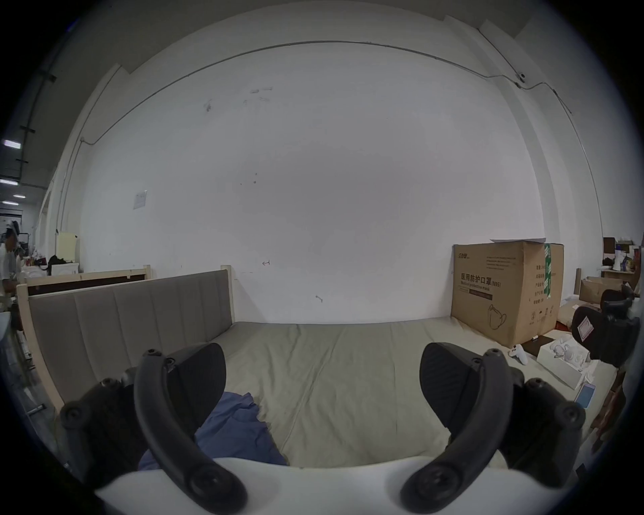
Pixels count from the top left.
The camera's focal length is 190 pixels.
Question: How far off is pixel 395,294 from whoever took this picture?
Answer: 114.3 cm from the camera.

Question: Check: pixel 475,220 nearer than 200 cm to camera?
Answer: yep

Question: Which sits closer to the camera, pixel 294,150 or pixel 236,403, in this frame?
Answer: That would be pixel 236,403.

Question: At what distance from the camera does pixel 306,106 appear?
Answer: It's about 113.8 cm away.

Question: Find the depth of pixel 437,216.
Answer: It's 111.8 cm away.

